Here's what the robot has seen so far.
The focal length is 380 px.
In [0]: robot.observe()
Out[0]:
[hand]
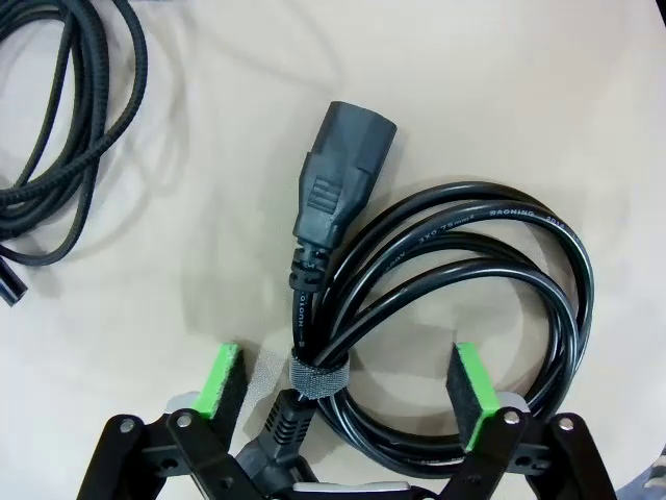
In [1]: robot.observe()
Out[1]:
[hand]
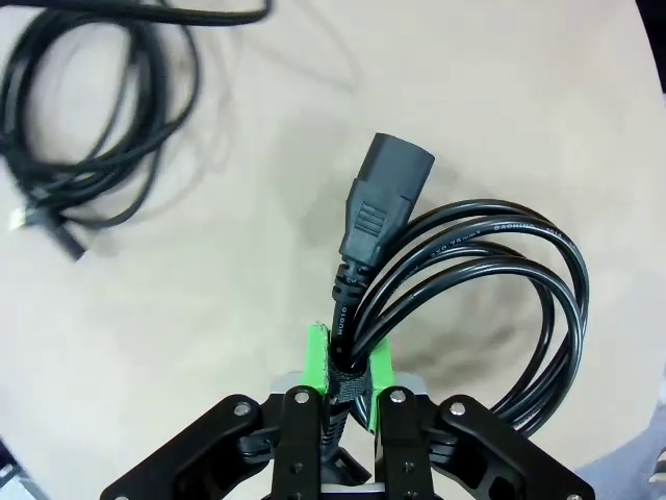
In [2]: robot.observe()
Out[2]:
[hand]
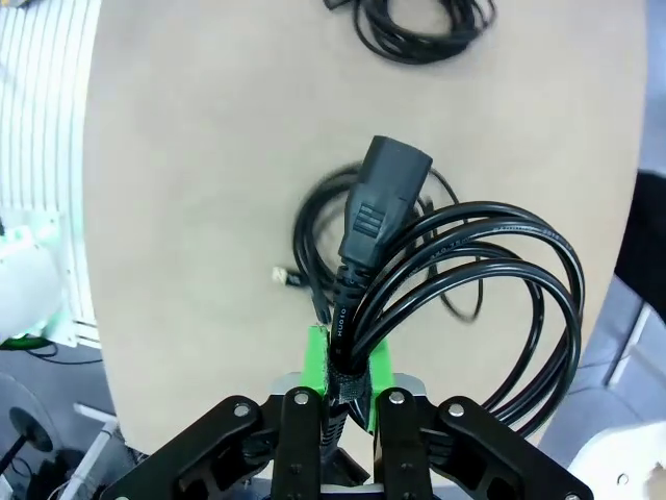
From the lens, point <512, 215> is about 13.1 centimetres away.
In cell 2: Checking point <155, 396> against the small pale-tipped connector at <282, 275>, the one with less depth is the small pale-tipped connector at <282, 275>.
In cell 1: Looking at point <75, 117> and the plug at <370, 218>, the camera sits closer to the plug at <370, 218>.
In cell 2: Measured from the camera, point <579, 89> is 29.7 centimetres away.
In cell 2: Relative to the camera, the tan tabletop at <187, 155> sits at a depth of 32.1 centimetres.
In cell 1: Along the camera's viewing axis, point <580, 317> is 13.2 centimetres out.
